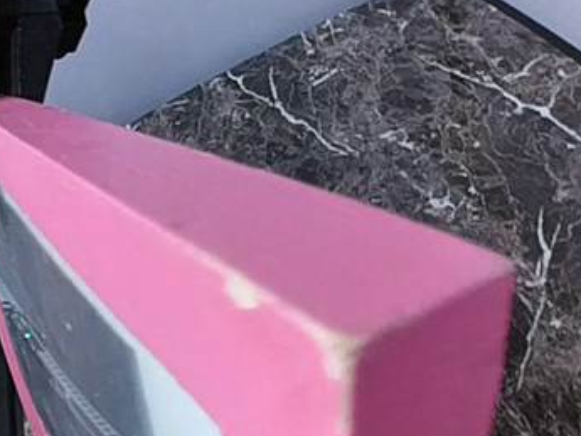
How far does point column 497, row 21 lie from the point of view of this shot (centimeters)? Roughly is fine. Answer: Roughly 68 cm.
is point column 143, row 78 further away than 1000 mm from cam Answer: Nope.
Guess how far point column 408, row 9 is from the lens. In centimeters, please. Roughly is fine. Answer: Roughly 75 cm.
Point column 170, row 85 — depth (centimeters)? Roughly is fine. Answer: Roughly 83 cm.
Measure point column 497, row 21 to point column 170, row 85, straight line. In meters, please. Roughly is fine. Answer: Roughly 0.47 m.
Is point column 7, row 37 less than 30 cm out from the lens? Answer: Yep.
